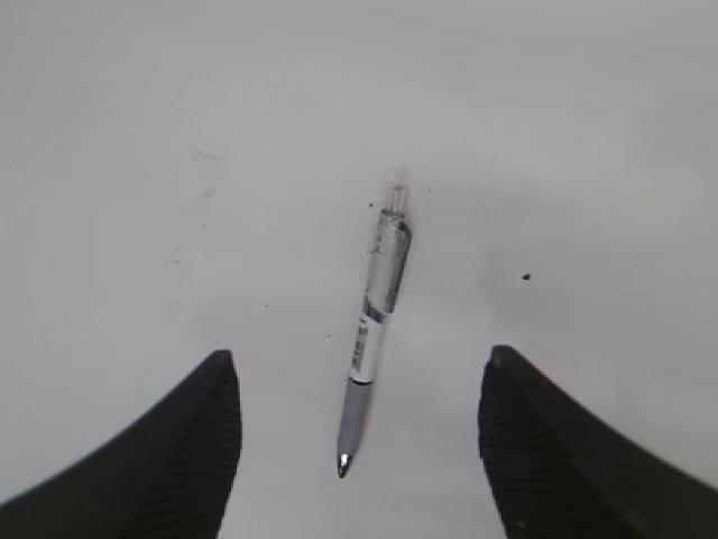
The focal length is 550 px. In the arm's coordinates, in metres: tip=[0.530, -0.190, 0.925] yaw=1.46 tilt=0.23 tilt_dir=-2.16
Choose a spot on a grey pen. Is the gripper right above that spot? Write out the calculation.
Grey pen: at (393, 244)
Where the gripper would land: (412, 209)
Error right in the image: about -0.008 m
Error up in the image: about -0.014 m
Image right, in the arm's axes = (cos(yaw), sin(yaw)) = (cos(1.46), sin(1.46)) = (0.111, 0.994)
Image up, in the arm's axes = (-sin(yaw), cos(yaw)) = (-0.994, 0.111)
Move = error right * image right + error up * image up = -0.008 * (0.111, 0.994) + (-0.014) * (-0.994, 0.111) = (0.013, -0.010) m
New position = tip + move = (0.530, -0.190) + (0.013, -0.010) = (0.543, -0.200) m
Length of the move = sqrt(0.013^2 + (-0.010)^2) = 0.016 m
Lined up (within 0.02 m)? 0.016 < 0.02, so yes
